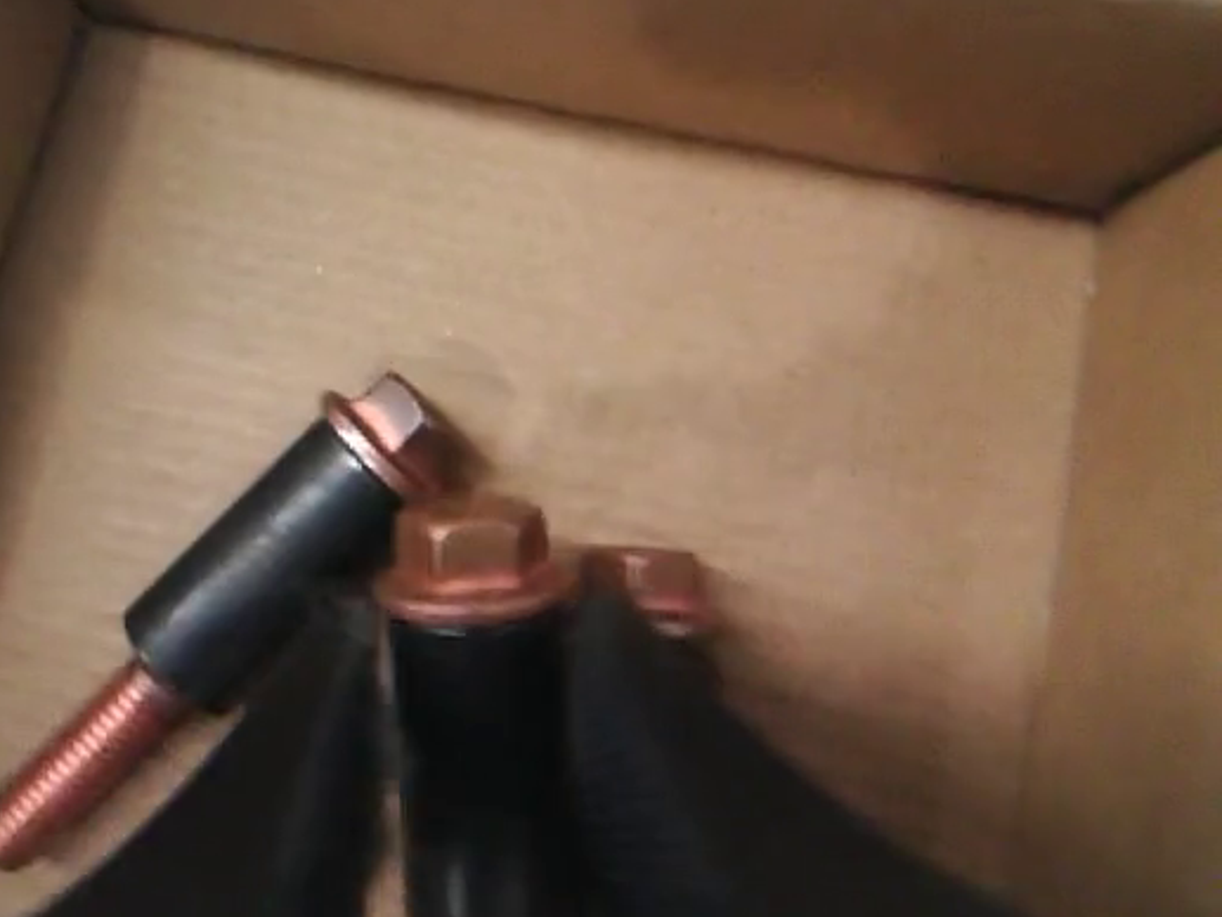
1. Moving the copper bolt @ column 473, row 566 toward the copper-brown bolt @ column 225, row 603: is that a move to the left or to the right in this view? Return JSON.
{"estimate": "left"}
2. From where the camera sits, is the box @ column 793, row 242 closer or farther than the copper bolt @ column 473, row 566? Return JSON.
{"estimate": "farther"}
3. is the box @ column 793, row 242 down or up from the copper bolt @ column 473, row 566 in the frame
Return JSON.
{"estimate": "up"}
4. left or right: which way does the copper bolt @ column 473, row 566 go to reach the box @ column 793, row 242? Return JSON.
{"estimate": "right"}
